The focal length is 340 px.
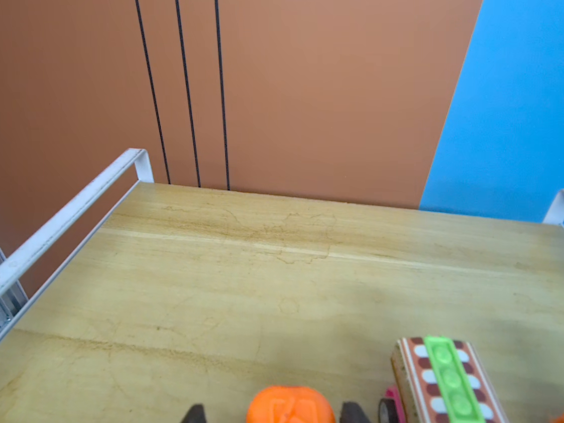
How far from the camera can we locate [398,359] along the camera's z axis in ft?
0.37

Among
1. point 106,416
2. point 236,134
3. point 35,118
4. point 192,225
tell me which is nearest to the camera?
point 106,416

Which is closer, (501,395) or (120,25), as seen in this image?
(501,395)

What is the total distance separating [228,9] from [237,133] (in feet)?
0.33

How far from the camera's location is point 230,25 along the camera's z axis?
11.49 inches

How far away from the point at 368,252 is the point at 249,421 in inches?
4.95

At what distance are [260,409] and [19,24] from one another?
0.41m

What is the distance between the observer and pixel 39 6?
0.31 meters

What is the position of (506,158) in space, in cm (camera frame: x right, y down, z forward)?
(19.9, -4.3, 30.7)

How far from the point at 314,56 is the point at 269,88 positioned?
47mm

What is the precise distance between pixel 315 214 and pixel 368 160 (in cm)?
13.4

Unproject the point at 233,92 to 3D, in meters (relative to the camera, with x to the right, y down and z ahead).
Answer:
(-0.047, -0.105, 0.322)

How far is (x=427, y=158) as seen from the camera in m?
0.32

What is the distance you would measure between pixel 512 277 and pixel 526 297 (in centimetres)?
1.3

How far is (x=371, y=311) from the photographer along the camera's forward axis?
162 millimetres

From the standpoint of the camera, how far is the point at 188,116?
0.34 meters

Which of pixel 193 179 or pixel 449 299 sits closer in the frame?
pixel 449 299

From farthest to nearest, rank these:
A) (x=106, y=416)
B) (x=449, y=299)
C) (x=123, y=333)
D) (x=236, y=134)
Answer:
1. (x=236, y=134)
2. (x=449, y=299)
3. (x=123, y=333)
4. (x=106, y=416)

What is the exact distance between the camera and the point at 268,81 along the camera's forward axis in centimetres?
31.0

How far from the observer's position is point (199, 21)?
29.5cm

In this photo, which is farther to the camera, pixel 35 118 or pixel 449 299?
pixel 35 118

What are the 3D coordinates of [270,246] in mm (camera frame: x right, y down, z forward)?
(-7, 19, 196)

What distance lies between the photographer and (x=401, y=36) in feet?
0.89
